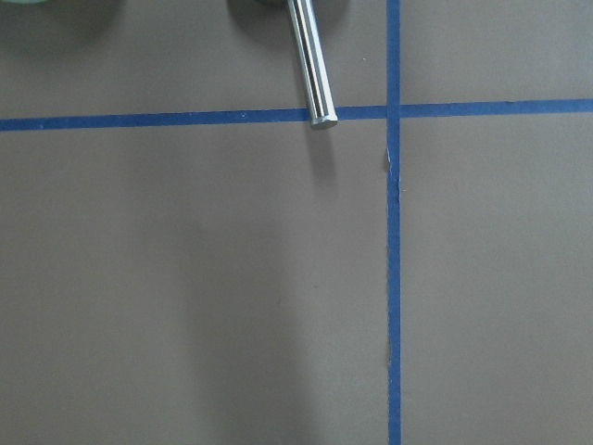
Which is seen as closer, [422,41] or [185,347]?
[422,41]

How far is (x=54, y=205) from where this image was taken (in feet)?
1.18

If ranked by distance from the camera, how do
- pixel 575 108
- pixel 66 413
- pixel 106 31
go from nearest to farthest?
pixel 575 108 → pixel 106 31 → pixel 66 413

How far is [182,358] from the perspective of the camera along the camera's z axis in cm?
35.9

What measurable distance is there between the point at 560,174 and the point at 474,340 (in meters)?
0.14

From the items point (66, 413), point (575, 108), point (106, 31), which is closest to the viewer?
point (575, 108)

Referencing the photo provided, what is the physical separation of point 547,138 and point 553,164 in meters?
0.02

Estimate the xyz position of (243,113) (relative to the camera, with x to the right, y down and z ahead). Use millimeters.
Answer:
(-44, -86, 343)

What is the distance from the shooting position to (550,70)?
0.33 m

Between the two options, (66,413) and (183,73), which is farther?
(66,413)

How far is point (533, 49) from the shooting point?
1.067 feet

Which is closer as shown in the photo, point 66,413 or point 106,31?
point 106,31

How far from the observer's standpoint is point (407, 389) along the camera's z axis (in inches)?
13.67

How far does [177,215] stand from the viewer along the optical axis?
35.2 cm

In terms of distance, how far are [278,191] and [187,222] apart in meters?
0.08

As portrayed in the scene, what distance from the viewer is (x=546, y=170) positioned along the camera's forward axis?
1.082 feet

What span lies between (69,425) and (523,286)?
0.40 meters

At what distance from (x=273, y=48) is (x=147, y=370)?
285mm

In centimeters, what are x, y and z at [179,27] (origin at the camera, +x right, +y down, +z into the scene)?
(-9.5, -15.5, 34.3)

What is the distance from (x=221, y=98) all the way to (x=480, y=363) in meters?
0.30

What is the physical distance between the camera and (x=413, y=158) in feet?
1.10

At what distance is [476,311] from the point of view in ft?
1.11

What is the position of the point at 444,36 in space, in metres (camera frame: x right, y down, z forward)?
(0.113, -0.142, 0.329)
